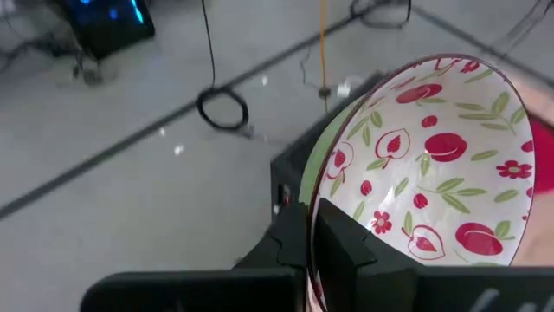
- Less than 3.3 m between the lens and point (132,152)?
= Yes
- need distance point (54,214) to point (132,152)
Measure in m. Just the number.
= 0.45
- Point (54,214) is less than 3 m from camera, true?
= Yes
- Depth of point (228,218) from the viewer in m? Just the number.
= 1.34
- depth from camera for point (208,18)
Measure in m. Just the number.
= 2.15
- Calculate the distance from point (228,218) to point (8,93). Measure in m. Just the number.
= 1.65
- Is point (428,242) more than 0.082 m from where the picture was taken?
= Yes
